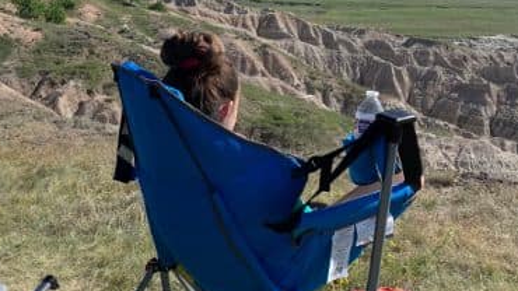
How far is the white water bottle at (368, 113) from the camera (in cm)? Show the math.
Edges: (378, 92), (355, 136)
True size ≈ 22.0 cm
Size in pixels = √((378 − 355)² + (136 − 92)²) = 50 px
Focal length ≈ 760 px
Distance from the camera = focal length × true size ÷ size in pixels = 760 × 22.0 ÷ 50 = 334.4 cm
